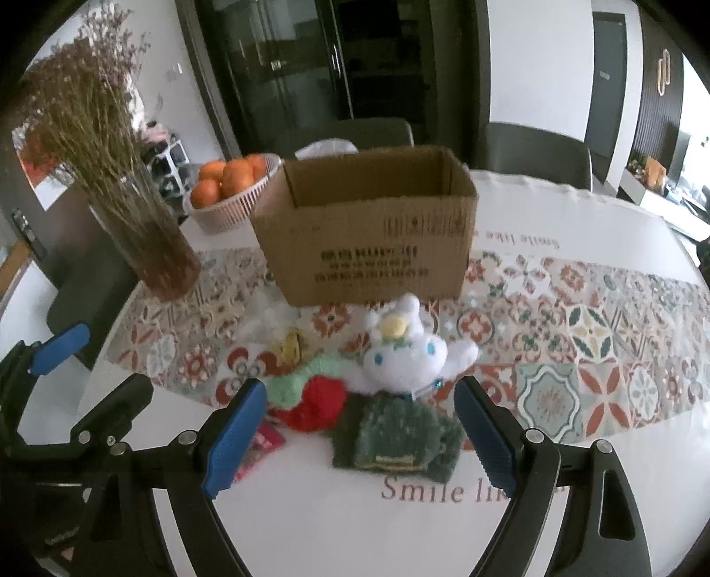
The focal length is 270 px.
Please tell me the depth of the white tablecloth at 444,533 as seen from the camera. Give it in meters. It's roughly 0.185 meters from the lens.
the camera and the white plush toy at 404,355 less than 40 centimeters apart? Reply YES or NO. YES
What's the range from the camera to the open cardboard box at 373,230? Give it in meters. About 0.259 meters.
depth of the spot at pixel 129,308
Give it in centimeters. The camera is 44.5 centimeters from the spot at pixel 129,308.
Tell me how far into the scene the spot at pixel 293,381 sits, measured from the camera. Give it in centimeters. Depth: 23.3 centimeters.
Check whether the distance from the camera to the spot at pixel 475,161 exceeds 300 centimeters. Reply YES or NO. NO
